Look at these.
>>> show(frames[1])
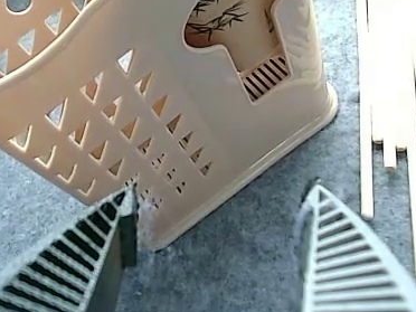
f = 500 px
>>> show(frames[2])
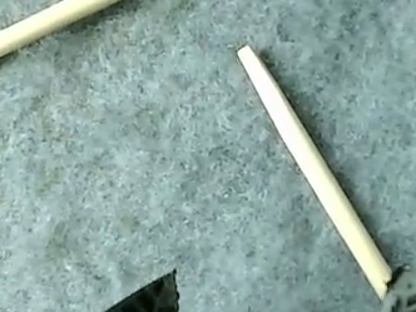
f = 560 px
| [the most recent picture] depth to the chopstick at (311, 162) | 13.5 cm |
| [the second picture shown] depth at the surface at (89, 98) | 15.3 cm |
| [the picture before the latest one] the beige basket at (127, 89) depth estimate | 18.7 cm |
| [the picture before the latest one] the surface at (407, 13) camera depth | 29.4 cm |
